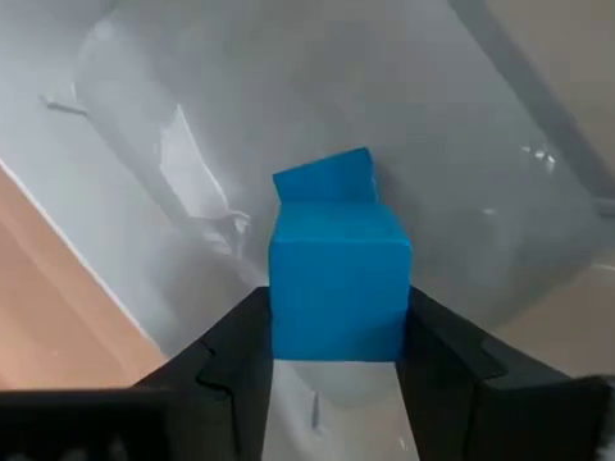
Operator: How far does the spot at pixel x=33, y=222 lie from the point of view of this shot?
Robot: 16.0 cm
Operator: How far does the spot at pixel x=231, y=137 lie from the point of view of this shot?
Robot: 15.2 cm
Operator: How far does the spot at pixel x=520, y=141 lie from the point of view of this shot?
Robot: 14.7 cm
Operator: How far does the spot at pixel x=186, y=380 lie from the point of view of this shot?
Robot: 6.0 cm
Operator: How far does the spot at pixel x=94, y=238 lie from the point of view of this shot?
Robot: 15.8 cm
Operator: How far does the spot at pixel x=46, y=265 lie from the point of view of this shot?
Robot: 16.2 cm
